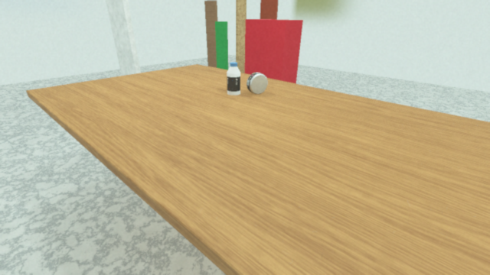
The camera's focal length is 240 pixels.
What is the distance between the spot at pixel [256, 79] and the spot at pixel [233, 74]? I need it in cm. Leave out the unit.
9.7

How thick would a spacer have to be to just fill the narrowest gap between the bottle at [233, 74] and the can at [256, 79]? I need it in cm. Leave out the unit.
2.5

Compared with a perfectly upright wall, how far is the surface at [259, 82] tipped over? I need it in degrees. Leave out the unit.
0

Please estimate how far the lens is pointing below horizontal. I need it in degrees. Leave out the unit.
27

